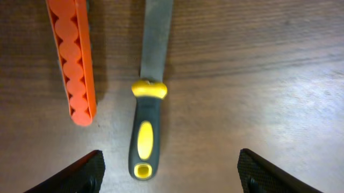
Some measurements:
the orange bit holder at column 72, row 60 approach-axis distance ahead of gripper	1.5 in
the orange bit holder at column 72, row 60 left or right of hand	Left
